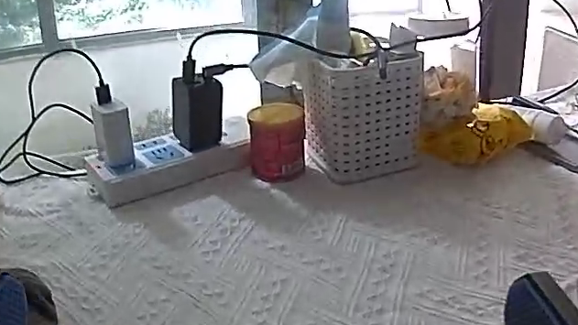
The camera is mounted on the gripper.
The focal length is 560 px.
* **the red can estimated length:** 0.077 meters
* **white basket (x, y):** <364, 103>
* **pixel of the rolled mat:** Can't see any rolled mat
* **yellow bag (x, y):** <473, 132>
